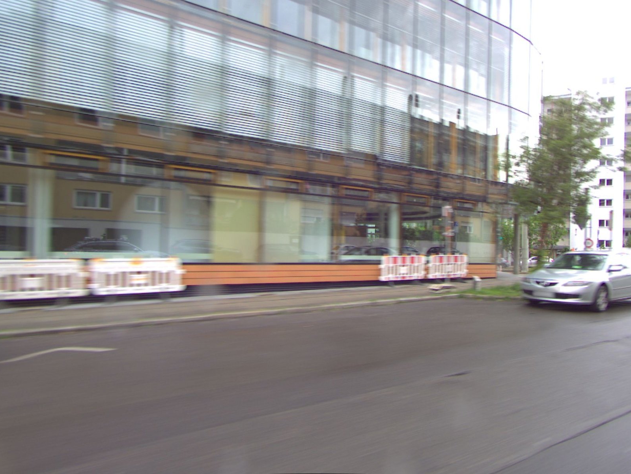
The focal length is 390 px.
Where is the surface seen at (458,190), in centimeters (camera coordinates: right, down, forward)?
(565, -177, 1532)

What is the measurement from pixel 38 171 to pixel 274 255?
20.4 feet

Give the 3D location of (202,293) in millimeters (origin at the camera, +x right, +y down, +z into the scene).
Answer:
(-3096, 1500, 10709)

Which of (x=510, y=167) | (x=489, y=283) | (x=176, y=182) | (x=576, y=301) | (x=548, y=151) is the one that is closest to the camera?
(x=576, y=301)

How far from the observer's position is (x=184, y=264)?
10834mm

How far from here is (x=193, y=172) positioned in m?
10.4

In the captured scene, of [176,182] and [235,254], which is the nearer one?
[176,182]

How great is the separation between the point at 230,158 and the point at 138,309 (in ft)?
14.8

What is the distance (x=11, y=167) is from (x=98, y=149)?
2463mm

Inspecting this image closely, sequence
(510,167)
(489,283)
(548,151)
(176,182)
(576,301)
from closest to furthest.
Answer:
(576,301) → (176,182) → (548,151) → (510,167) → (489,283)

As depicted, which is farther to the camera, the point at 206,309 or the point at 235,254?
the point at 235,254

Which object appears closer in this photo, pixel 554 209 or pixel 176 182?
pixel 176 182

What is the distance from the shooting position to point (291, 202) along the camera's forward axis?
40.1ft

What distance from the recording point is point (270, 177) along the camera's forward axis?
11.4 metres

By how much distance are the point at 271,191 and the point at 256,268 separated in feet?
7.36

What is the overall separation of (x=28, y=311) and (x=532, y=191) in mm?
13746

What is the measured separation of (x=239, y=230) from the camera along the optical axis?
11.3m

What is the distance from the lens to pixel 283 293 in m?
12.0

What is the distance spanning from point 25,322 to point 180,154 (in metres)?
4.98

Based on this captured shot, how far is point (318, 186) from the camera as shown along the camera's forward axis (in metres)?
12.5

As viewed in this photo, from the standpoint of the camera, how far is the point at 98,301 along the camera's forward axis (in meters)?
9.20

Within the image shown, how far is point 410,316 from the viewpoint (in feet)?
30.5

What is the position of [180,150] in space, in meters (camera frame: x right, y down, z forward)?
(-3.55, -2.18, 10.27)
